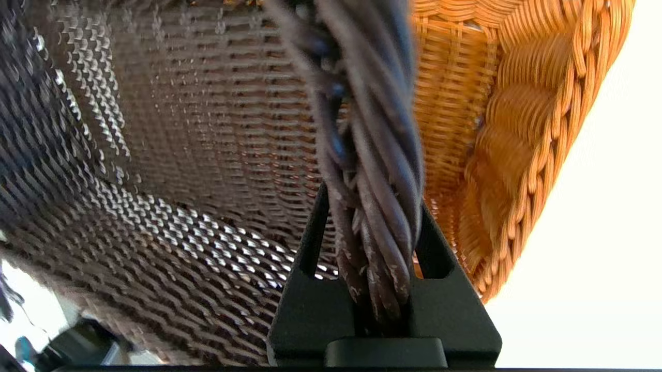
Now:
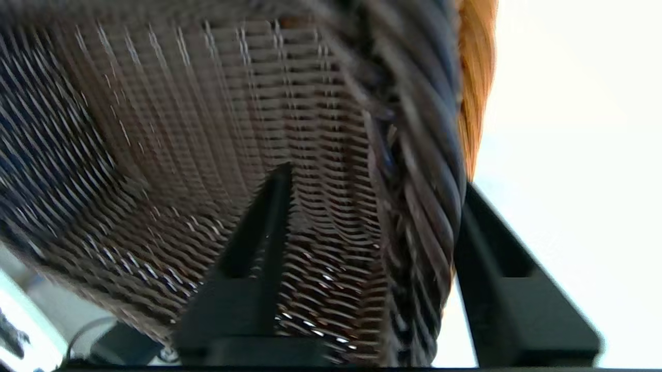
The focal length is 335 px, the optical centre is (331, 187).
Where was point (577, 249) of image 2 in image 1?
[648, 264]
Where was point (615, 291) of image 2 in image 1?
out of view
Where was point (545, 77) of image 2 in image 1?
[648, 84]
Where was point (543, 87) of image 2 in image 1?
[643, 94]
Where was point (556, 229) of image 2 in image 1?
[627, 241]
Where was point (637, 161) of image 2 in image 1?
out of view
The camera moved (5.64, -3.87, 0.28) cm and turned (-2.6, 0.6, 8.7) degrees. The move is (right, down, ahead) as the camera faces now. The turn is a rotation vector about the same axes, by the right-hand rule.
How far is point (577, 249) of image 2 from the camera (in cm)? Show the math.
In image 1: (648, 264)
Lens distortion: small
Corrected for the turn = (648, 264) rotated by (2.6, -0.6, -8.7) degrees = (646, 200)
Disparity in x = 646 - 577 = 69 px
Pixels from centre = 646 - 331 = 315 px
Depth = (focal length * move right - pixels from centre * move ahead) / disparity = (335 * 5.64 - 315 * 0.28) / 69 = (1889.4 - 88.2) / 69 = 1801.2 / 69 = 26.1 cm
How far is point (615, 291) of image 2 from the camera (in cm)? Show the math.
In image 1: out of view, so can't triangulate
Estimated depth: about 26.8 cm
